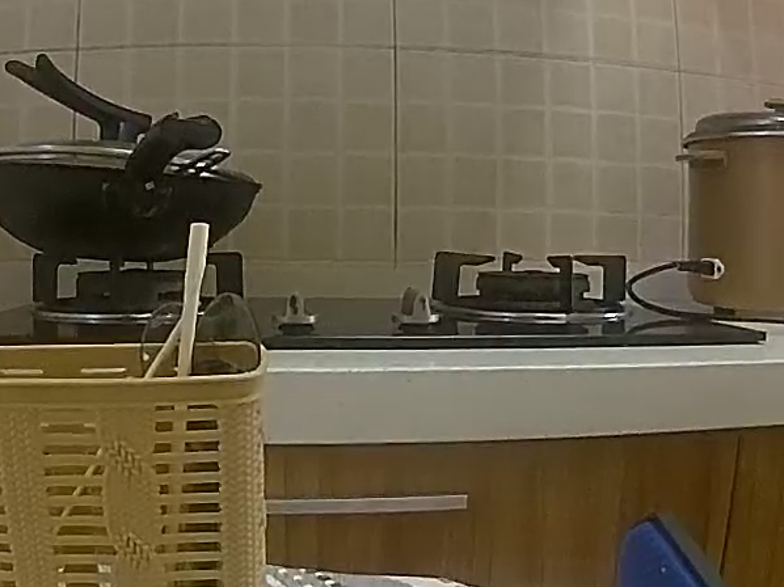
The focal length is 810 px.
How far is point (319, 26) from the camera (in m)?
1.084
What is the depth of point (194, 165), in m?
0.717
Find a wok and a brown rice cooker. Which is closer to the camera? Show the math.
Wok: pixel (123, 194), depth: about 69.6 cm
Brown rice cooker: pixel (779, 176), depth: about 79.4 cm
Comparison: 69.6 < 79.4
Closer to the camera: wok
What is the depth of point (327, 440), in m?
0.522
